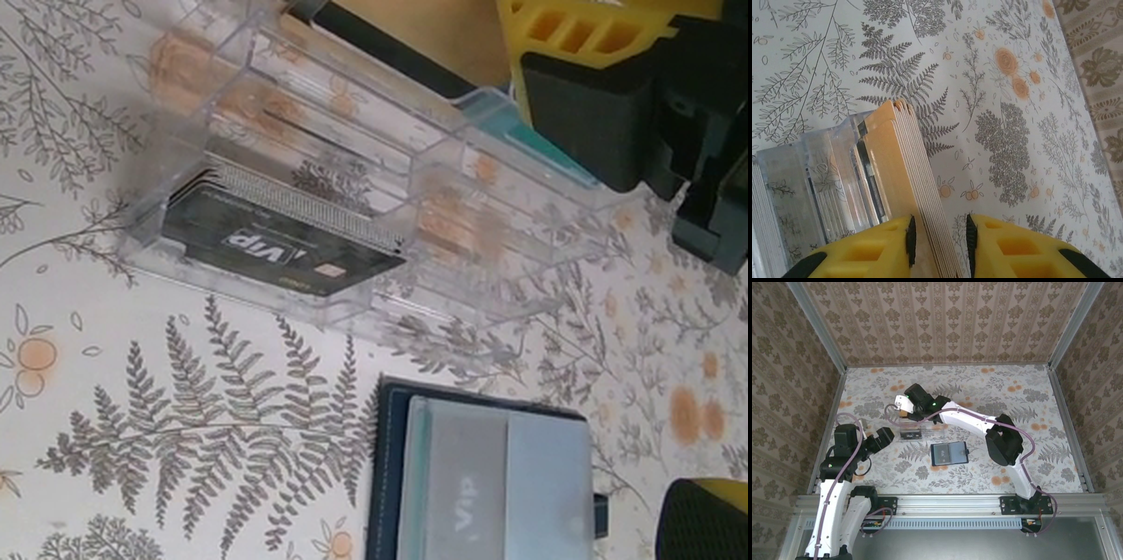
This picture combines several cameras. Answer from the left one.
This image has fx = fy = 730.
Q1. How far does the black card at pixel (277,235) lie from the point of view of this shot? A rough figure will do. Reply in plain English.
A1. Maybe 266 mm.

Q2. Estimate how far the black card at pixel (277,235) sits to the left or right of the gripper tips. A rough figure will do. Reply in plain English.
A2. 7 mm left or so.

